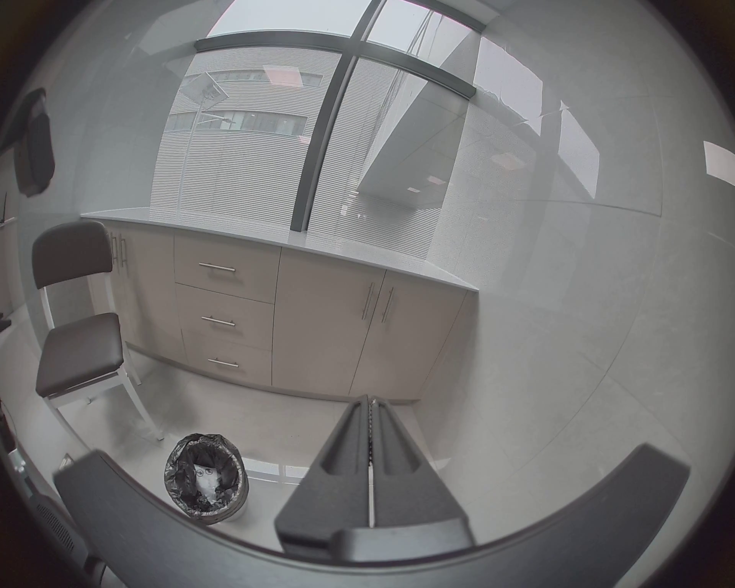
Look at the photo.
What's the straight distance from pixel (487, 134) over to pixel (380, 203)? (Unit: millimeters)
About 716 millimeters, straight-line.
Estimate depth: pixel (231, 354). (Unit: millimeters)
Roughly 760 millimeters from the viewpoint.
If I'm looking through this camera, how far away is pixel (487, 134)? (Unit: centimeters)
It's 75.9 centimeters away.
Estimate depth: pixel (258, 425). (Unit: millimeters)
Roughly 737 millimeters.
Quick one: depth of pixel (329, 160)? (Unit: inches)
It's roughly 38.1 inches from the lens.
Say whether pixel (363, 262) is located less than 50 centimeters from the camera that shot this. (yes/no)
No.
